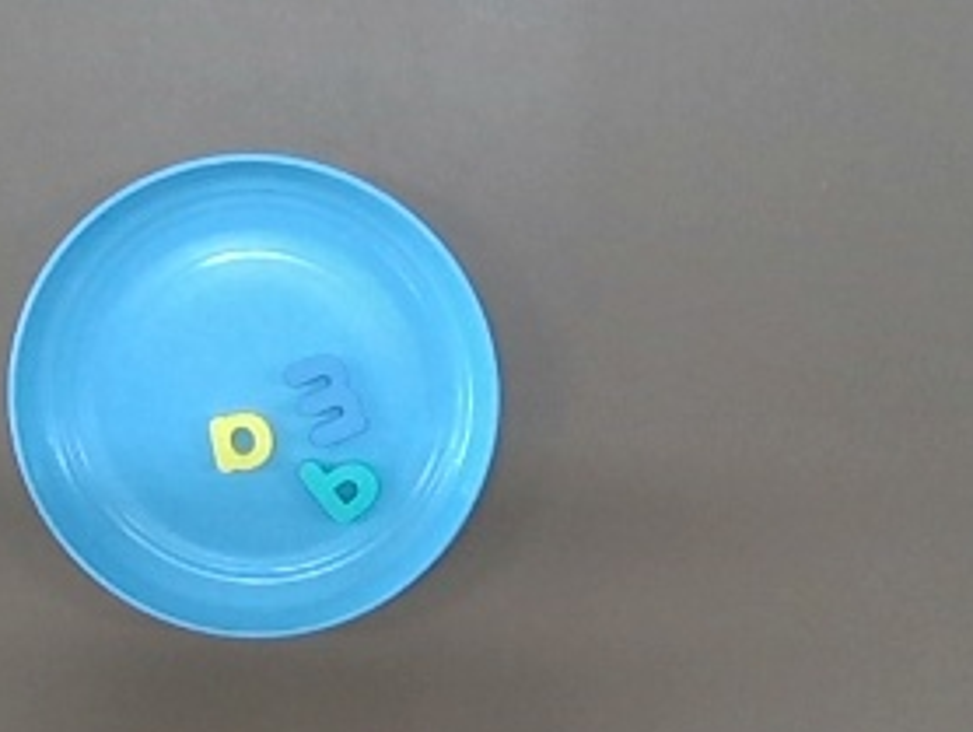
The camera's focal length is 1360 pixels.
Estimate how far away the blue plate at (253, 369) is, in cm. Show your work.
Actual size ≈ 19.7 cm
Edges: (8, 395), (498, 395)
Size in pixels = 498 − 8 = 490 px
Depth = focal length × actual size ÷ size in pixels = 1360 × 19.7 ÷ 490 = 54.7 cm
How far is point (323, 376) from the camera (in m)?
0.564
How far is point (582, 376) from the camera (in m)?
0.570
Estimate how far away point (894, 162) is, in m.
0.557
